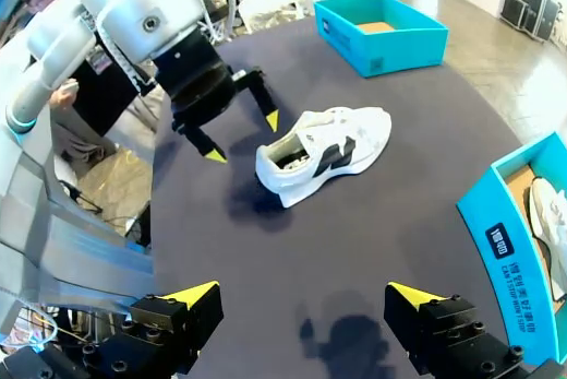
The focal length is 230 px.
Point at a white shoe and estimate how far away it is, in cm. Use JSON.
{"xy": [338, 141], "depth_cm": 37.6}
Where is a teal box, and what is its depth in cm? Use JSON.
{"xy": [415, 43], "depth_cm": 46.3}
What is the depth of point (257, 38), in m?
0.767
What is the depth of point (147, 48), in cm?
13.7
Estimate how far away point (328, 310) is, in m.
0.346
